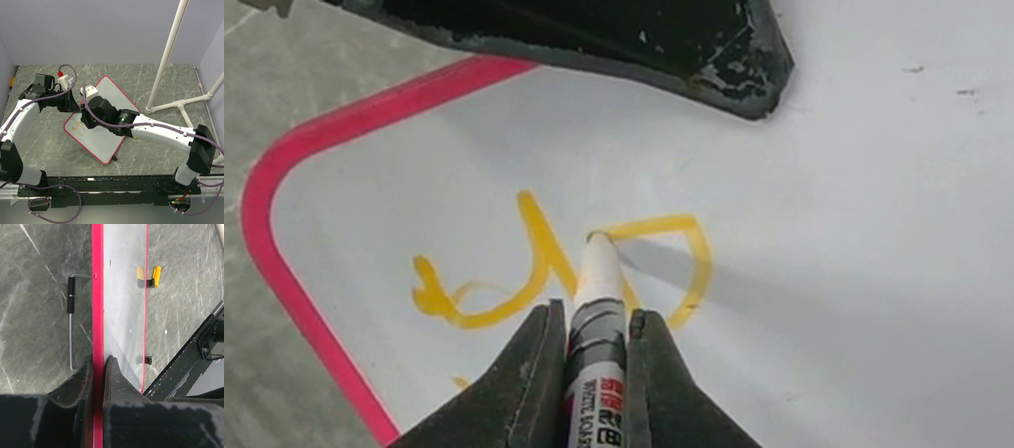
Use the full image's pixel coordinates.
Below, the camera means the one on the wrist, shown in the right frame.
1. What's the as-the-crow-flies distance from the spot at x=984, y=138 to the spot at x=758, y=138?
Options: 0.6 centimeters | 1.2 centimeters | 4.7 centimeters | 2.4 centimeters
4.7 centimeters
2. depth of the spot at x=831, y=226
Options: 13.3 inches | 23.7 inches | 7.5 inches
7.5 inches
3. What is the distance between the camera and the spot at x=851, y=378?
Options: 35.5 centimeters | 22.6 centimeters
22.6 centimeters
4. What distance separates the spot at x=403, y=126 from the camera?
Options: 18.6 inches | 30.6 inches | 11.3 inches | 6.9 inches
6.9 inches
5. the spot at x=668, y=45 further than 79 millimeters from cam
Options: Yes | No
Yes
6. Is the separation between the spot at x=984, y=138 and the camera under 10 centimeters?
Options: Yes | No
No
